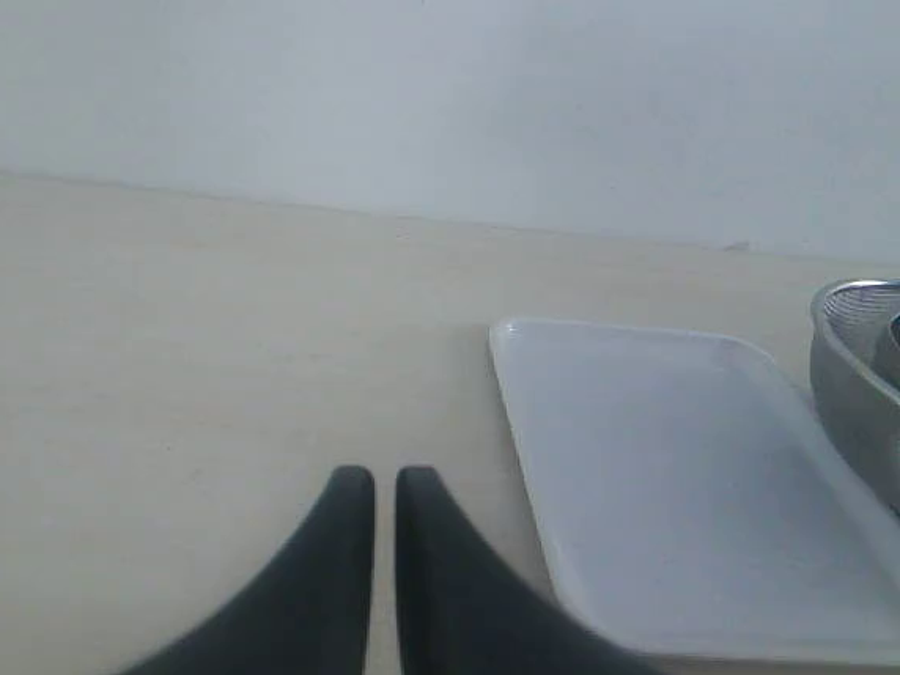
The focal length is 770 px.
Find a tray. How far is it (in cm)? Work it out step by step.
Location: (680, 488)
Opposite edges: (524, 484), (880, 500)
Apparent span = √((880 - 524)² + (500 - 484)²) = 356 px
Real span ≈ 19.9 cm
Depth = focal length × real span / apparent span = 770 × 19.9 / 356 = 43.0 cm
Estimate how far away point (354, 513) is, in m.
0.097
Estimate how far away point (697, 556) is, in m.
0.369
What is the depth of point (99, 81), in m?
0.585
